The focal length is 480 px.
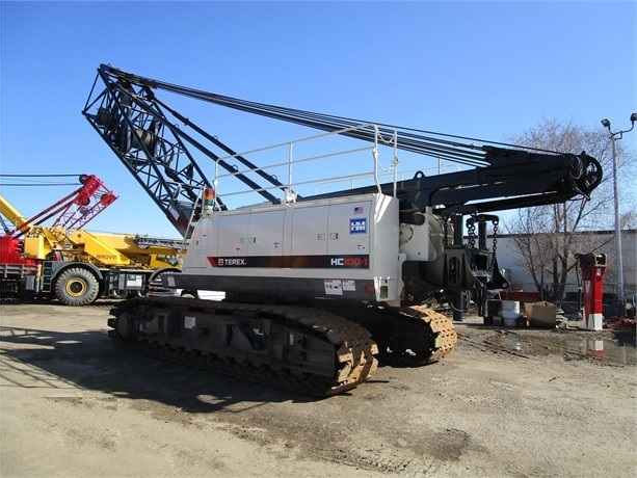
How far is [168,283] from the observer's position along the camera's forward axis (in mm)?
8778

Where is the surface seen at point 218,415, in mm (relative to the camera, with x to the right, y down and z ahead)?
(-1149, 2028, 5569)

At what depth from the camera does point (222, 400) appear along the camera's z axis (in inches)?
243

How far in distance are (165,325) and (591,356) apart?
27.2 ft

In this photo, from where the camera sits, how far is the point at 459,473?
4.07m

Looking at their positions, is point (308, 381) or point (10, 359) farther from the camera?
point (10, 359)

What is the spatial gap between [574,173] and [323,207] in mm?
3283

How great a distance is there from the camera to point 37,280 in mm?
17770

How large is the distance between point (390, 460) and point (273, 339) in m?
2.93

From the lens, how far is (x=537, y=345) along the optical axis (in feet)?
36.5

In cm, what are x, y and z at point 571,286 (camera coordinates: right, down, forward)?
(1507, 282, 2889)

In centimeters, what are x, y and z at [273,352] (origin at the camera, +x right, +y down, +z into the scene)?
(-63, 161, 684)

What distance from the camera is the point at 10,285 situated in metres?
18.7

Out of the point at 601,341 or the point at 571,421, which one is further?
the point at 601,341

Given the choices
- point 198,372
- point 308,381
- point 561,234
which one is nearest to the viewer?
point 308,381

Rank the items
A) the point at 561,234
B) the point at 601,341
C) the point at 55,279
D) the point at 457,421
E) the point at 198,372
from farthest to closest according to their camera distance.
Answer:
the point at 561,234 → the point at 55,279 → the point at 601,341 → the point at 198,372 → the point at 457,421

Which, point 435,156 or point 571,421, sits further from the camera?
point 435,156

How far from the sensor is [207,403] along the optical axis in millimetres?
6022

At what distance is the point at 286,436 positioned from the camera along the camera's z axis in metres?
4.89

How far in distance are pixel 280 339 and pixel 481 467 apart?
3322 mm

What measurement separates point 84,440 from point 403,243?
4.28 metres

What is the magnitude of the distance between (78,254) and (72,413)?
15.2m

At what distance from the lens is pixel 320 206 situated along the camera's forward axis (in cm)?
678
